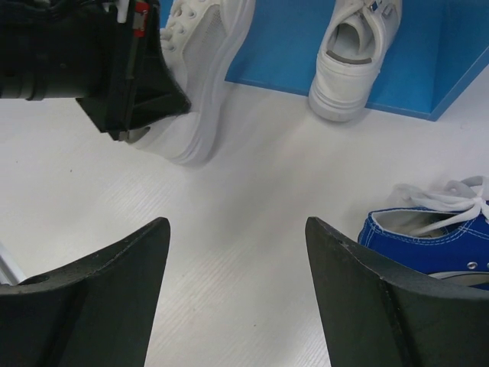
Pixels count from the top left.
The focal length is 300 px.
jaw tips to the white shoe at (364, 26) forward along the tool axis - 281 millimeters
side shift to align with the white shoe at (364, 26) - right 143 millimeters
